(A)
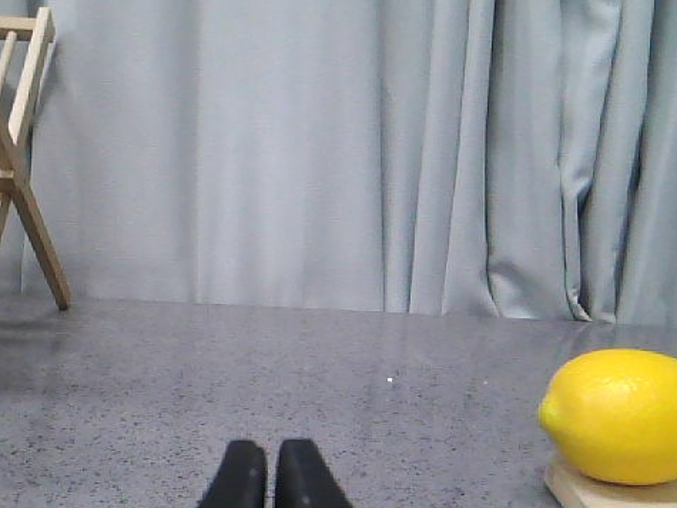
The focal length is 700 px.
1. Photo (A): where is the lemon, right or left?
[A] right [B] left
[A]
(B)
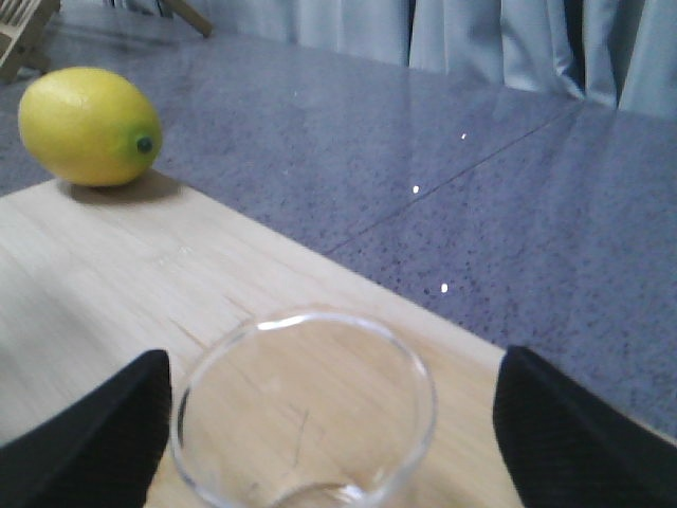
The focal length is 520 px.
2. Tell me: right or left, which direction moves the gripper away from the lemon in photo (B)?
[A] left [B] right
[B]
